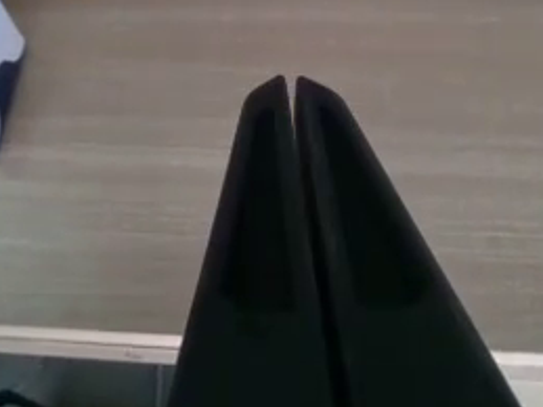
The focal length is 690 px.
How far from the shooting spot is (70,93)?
0.52 meters

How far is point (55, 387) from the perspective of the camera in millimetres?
1120

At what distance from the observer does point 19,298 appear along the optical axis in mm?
450

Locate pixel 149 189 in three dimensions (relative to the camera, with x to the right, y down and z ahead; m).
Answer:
(-0.086, -0.010, 0.483)

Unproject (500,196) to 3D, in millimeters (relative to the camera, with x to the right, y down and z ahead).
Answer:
(156, -6, 478)

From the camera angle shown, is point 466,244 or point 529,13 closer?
point 466,244

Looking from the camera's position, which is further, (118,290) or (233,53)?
(233,53)

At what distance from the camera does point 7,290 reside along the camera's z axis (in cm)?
45.3

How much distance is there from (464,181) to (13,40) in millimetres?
353

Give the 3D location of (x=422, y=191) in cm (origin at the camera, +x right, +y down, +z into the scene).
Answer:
(10.4, -0.9, 48.0)

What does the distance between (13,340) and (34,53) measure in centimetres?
22.6

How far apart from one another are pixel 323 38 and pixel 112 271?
0.24m

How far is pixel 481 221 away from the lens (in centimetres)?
47.0

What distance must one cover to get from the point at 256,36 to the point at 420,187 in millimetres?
178

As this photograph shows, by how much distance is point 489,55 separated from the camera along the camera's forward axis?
0.53m

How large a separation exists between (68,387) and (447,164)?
0.84 m

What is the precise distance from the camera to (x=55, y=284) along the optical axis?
454mm

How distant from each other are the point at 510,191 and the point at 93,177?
0.29 m

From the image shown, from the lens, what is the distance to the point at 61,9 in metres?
0.56

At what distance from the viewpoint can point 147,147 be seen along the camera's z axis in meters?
0.50
